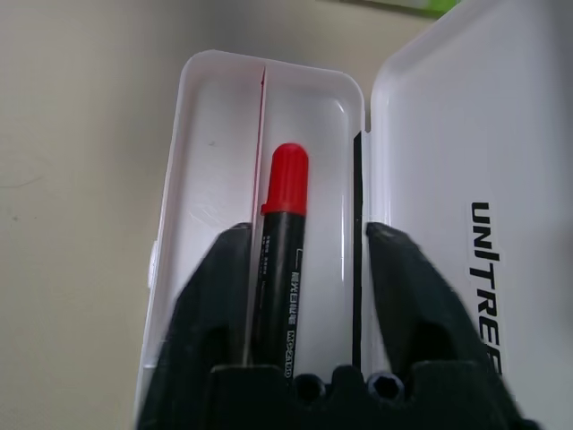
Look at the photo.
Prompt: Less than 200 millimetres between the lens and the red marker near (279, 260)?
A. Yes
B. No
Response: A.

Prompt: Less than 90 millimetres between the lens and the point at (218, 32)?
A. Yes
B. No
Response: B.

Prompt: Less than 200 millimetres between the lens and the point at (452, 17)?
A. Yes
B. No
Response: A.

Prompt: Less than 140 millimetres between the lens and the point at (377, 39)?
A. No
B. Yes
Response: A.

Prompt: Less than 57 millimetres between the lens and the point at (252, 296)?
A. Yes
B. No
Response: B.

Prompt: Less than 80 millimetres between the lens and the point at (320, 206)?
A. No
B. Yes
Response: A.

